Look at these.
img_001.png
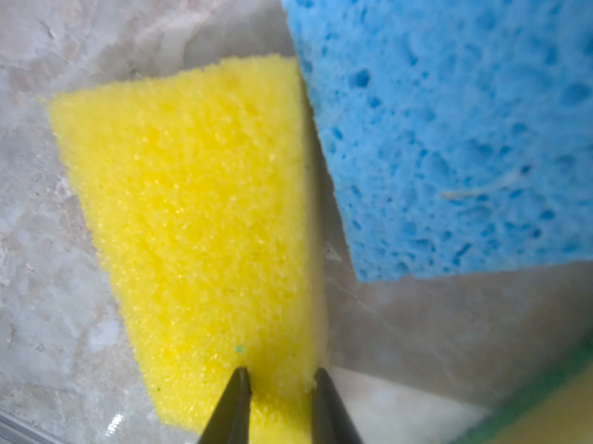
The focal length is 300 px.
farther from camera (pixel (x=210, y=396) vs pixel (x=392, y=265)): pixel (x=210, y=396)
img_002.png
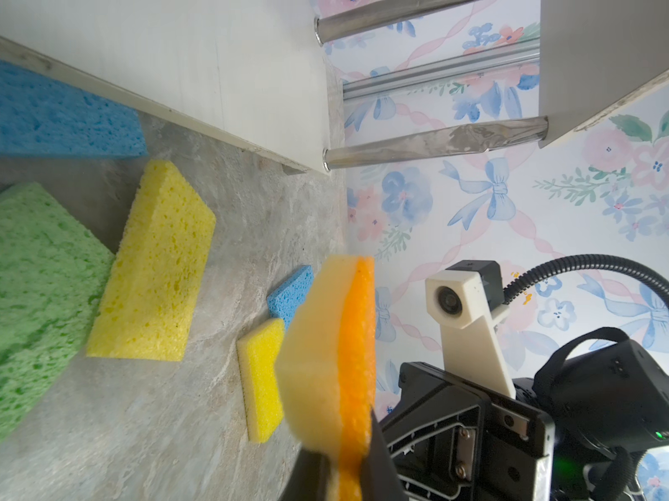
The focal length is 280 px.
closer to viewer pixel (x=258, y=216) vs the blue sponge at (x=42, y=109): the blue sponge at (x=42, y=109)
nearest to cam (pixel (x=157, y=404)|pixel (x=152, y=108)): pixel (x=152, y=108)
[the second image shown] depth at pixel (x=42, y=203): 147 millimeters
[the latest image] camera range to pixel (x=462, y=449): 167 millimeters
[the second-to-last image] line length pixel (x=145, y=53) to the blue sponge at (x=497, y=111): 87 millimeters
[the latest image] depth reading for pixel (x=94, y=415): 180 millimeters
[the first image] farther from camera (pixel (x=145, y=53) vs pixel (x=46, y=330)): pixel (x=46, y=330)
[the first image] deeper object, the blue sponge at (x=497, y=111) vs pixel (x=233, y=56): pixel (x=233, y=56)
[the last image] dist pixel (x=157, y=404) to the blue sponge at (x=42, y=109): 193 millimeters
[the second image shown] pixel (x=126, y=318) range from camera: 164 millimeters
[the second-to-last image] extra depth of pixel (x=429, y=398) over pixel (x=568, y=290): 24 millimeters
